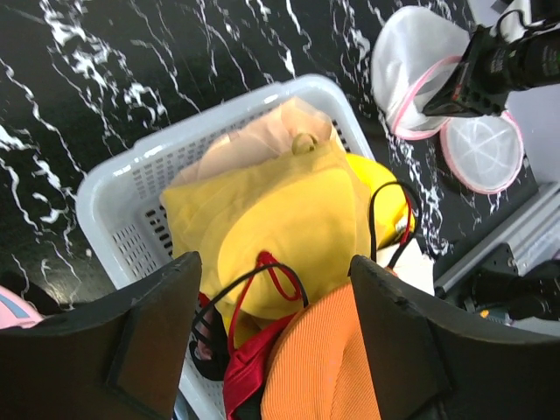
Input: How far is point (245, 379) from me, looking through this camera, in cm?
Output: ~23.6 centimetres
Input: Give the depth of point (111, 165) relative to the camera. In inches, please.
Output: ~10.0 inches
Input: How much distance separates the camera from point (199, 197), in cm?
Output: ~23.1 centimetres
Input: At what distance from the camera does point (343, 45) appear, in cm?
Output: ~47.2 centimetres
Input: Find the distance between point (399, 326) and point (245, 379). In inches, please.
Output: ~7.0 inches
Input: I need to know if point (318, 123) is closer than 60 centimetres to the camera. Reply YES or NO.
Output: YES
